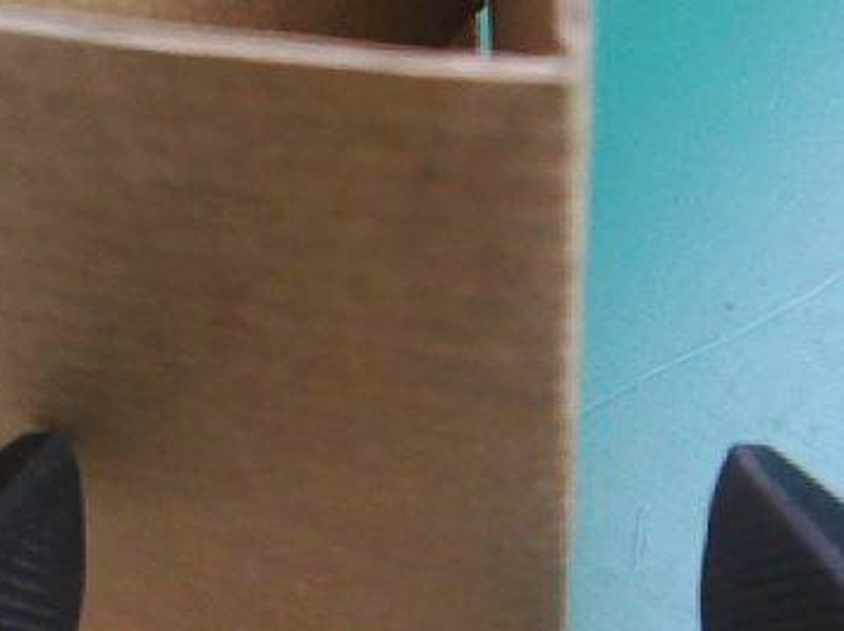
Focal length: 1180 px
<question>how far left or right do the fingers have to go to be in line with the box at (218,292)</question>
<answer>My estimate is 1.5 centimetres left.</answer>
